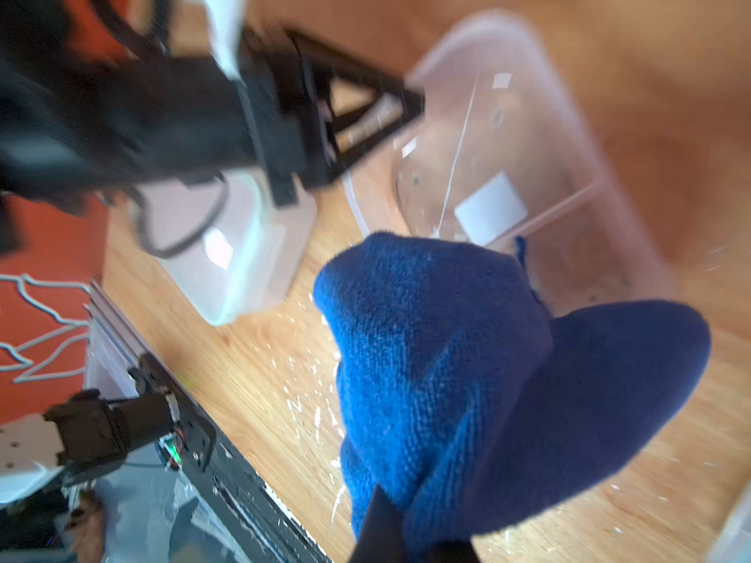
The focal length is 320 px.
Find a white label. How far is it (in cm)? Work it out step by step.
Pixel: (491, 211)
Edge pixels: (476, 190), (505, 231)
Span in the image = sqrt((505 - 476)**2 + (231 - 190)**2) = 50 px
True span ~ 3.6 cm
Depth = focal length * true span / span in the image = 320 * 3.6 / 50 = 23.0 cm
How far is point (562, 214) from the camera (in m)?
0.214
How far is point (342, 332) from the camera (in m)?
0.092
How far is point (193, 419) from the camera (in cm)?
44.6
